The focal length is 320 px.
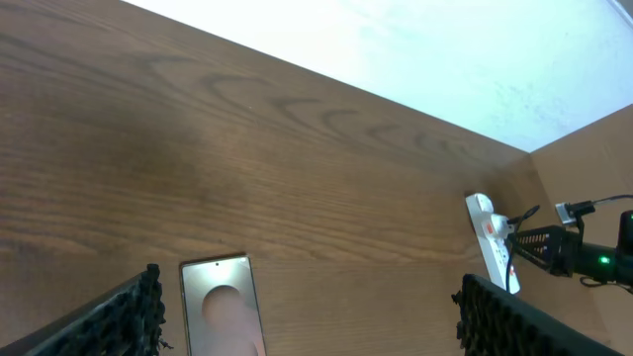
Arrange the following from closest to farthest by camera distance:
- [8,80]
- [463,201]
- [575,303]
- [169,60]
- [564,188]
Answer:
[8,80], [169,60], [463,201], [575,303], [564,188]

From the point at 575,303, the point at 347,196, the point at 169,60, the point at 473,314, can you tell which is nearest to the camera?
the point at 473,314

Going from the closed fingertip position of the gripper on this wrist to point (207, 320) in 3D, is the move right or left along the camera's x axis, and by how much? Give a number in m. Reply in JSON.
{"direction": "left", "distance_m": 0.116}

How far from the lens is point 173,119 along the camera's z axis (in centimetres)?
41.6

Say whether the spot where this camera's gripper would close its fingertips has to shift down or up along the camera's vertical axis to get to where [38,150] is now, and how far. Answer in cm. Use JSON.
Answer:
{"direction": "up", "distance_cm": 6.2}

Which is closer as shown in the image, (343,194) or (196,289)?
(196,289)

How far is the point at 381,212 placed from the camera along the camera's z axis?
0.55m

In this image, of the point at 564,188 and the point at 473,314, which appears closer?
the point at 473,314

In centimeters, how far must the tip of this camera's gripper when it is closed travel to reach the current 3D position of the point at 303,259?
34.6

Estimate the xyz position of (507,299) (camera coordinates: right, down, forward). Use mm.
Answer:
(46, 29, 78)

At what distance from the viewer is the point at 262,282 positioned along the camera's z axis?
1.276 feet

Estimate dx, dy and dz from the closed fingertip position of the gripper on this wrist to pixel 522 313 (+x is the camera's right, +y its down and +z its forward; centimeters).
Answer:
(4.7, -0.3, -2.4)

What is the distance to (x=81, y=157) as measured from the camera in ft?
1.11

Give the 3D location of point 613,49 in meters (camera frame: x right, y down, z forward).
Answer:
(0.600, -0.262, 0.648)

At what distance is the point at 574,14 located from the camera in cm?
55.9

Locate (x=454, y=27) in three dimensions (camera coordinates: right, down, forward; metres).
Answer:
(0.237, -0.264, 0.556)

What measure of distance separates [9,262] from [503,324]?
0.37 meters

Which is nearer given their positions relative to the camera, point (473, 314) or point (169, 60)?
point (473, 314)

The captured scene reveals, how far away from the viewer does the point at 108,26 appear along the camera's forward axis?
0.42 metres

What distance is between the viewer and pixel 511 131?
89.9 cm

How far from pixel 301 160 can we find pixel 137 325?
0.42 meters

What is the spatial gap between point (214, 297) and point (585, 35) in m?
0.78

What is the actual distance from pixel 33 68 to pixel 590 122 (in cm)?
121.6

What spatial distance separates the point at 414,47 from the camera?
0.59 metres

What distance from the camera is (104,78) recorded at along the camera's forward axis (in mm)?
389

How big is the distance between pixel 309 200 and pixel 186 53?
0.924 ft

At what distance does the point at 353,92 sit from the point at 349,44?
10.9cm
